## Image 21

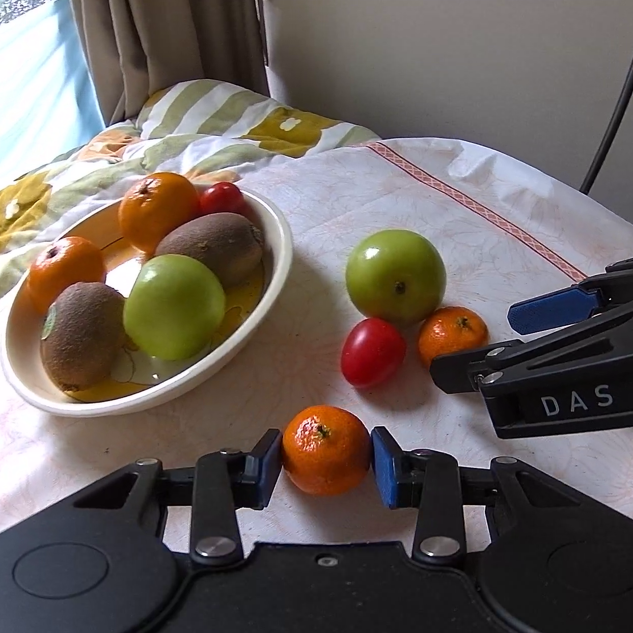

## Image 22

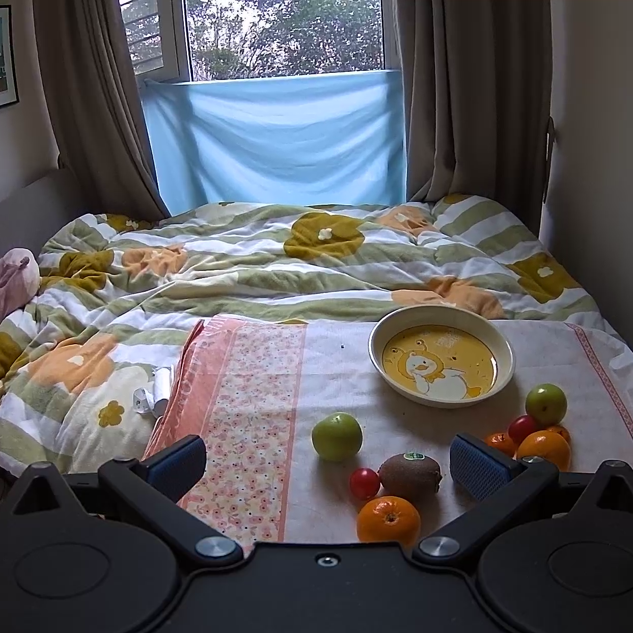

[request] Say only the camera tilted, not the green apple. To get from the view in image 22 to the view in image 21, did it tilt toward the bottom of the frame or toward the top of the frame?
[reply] toward the bottom of the frame
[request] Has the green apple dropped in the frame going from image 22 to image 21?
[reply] no
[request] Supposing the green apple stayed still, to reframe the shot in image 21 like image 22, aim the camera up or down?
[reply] up
